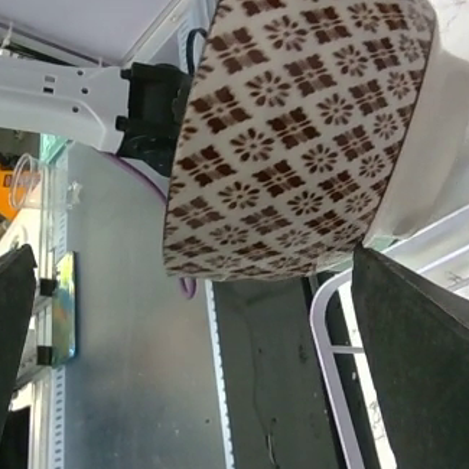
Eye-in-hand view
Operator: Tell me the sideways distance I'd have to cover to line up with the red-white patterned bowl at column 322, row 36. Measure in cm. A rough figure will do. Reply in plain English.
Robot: In the left-right direction, the red-white patterned bowl at column 322, row 36 is displaced from the claw by 3 cm right.
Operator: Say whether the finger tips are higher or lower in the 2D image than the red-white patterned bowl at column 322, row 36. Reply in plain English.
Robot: In the 2D image, the finger tips appear lower than the red-white patterned bowl at column 322, row 36.
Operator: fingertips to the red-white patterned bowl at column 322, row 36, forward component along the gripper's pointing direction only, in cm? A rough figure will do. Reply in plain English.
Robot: To be level with the red-white patterned bowl at column 322, row 36, the gripper must still advance 2 cm.
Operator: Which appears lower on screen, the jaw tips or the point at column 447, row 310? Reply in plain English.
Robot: In the photo, the point at column 447, row 310 appears lower than the jaw tips.
